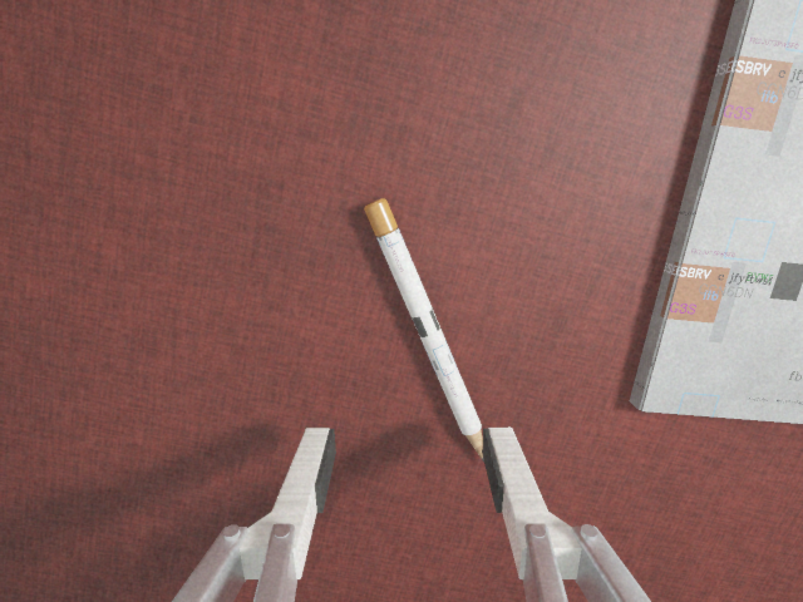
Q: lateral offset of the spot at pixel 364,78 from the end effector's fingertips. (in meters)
Left 0.02 meters
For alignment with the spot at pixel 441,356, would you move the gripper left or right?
Right
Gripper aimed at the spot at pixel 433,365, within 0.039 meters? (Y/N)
Y
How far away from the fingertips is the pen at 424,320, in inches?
2 inches
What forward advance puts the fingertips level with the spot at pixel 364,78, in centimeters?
4 centimeters
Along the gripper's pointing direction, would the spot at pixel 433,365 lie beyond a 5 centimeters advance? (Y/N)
N
